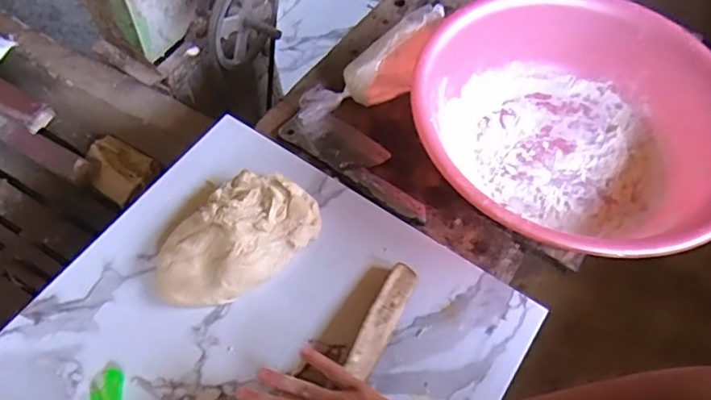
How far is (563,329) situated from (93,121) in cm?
143.8

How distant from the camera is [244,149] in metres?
0.785

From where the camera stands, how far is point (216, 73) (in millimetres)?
1143

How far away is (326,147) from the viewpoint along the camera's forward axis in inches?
30.81

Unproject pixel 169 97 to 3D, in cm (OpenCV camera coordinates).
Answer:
(-36.4, -20.1, 110.8)

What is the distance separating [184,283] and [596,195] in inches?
21.43

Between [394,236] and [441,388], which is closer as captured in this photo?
[441,388]

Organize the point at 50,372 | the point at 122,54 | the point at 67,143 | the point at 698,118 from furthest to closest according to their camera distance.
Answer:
the point at 67,143 > the point at 122,54 > the point at 698,118 > the point at 50,372

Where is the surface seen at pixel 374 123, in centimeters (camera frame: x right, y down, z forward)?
(2.7, -11.0, 81.8)

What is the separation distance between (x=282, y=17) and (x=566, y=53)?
4.650 ft

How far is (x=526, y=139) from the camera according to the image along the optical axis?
2.672 ft

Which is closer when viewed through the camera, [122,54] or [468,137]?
[468,137]

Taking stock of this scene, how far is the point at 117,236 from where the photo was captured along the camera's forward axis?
70.4cm

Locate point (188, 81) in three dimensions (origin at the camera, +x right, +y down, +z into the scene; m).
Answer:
(-0.327, -0.233, 1.107)

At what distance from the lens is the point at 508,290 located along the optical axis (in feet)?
2.232

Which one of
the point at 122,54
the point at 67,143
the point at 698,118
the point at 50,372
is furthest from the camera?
the point at 67,143

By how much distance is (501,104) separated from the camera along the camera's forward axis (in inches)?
33.27

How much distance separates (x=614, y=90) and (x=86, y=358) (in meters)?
0.795

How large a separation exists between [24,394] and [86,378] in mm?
63

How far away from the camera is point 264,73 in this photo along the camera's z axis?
1.343m

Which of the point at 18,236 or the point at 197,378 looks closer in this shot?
the point at 197,378

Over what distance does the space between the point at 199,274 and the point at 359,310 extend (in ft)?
0.616

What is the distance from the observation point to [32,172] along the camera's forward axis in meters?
1.185
